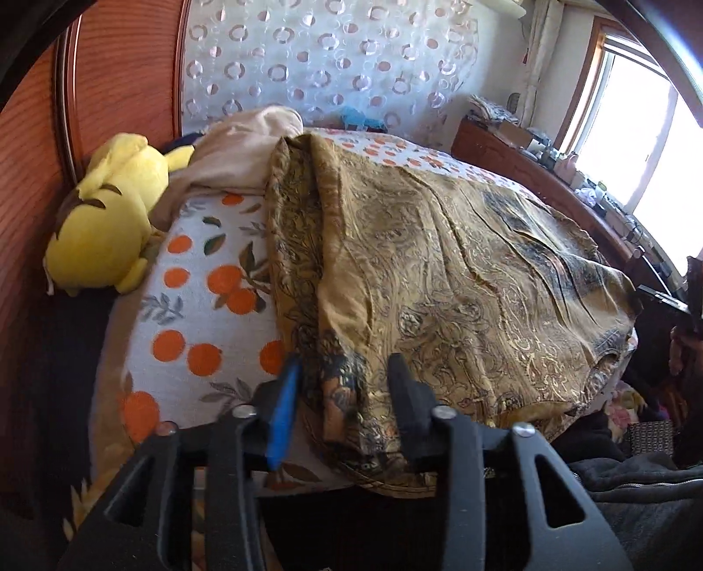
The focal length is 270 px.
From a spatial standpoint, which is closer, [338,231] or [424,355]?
[424,355]

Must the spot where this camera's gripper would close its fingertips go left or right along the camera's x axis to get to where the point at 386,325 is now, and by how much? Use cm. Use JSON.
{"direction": "right", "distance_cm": 2.3}

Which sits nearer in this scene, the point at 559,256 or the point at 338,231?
the point at 338,231

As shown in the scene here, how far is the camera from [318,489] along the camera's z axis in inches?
4.04

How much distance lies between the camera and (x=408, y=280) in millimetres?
175

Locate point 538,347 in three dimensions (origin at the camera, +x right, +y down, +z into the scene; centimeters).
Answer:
(14.3, 3.8, 16.0)

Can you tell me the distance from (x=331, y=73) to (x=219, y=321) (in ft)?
6.996

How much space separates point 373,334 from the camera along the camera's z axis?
5.45 inches

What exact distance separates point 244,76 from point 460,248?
209.4cm

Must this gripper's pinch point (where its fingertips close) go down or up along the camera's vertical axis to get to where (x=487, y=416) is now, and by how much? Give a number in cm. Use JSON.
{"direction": "down", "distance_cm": 3.1}

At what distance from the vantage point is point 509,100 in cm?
165.0

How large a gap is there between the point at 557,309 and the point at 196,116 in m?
2.328

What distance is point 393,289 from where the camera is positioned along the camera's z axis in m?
0.164

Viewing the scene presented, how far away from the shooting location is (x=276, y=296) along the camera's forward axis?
158 millimetres

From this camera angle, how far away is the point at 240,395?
0.392ft

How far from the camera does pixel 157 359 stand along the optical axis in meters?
0.117

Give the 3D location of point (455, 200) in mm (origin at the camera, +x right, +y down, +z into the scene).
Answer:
(129, -111, 286)

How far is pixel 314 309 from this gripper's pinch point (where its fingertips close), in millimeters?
40

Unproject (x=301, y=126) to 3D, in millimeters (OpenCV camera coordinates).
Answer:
(-59, -226, 310)

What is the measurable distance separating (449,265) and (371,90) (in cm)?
212.8

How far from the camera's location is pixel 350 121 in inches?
68.26

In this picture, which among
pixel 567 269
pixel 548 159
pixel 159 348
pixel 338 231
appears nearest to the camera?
pixel 159 348

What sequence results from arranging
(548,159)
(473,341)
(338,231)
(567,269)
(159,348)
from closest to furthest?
(159,348) < (473,341) < (338,231) < (567,269) < (548,159)

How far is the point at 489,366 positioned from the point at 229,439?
144 millimetres

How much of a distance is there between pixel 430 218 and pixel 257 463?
23.2cm

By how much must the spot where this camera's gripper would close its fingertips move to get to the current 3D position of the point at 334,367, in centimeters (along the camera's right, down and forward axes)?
(-0.4, -0.4, -1.9)

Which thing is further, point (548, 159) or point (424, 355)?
point (548, 159)
